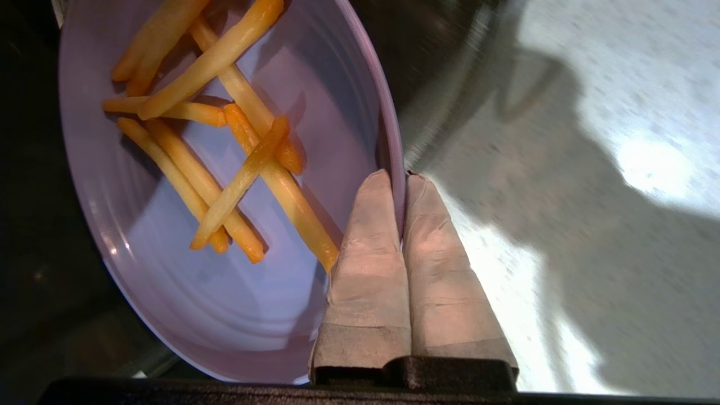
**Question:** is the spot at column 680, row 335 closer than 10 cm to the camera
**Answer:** No

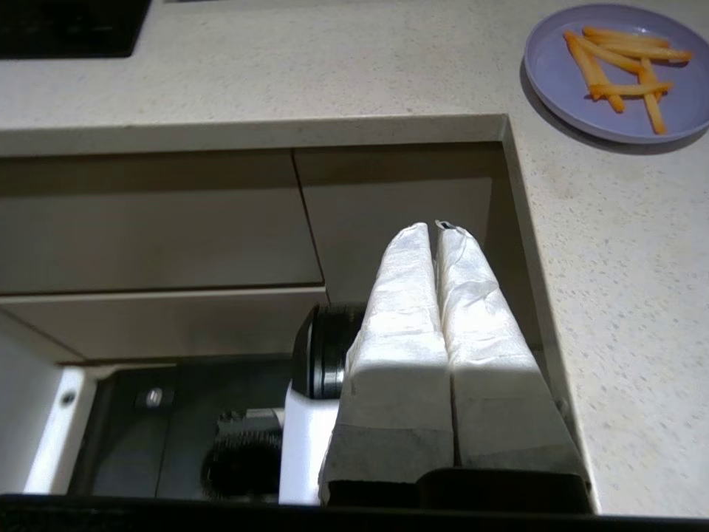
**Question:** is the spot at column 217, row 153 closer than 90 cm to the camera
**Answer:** Yes

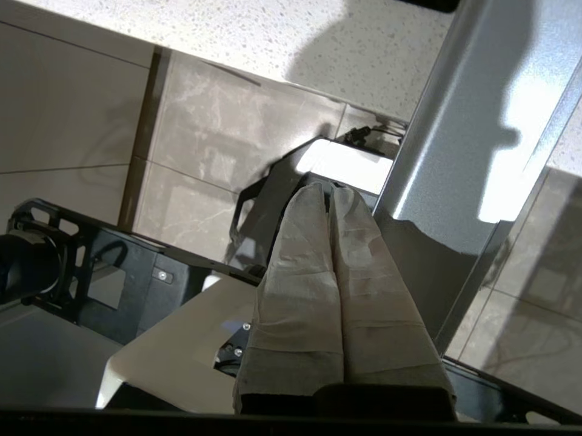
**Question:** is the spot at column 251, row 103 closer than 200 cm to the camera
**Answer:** Yes

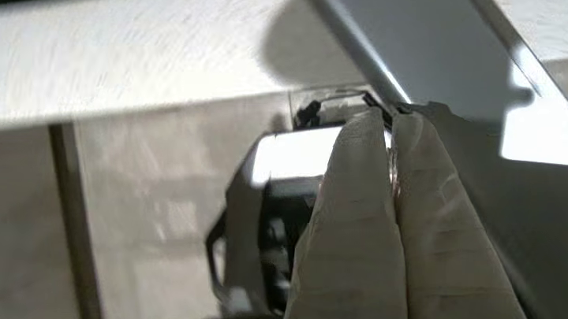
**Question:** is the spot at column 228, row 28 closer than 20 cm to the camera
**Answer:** No

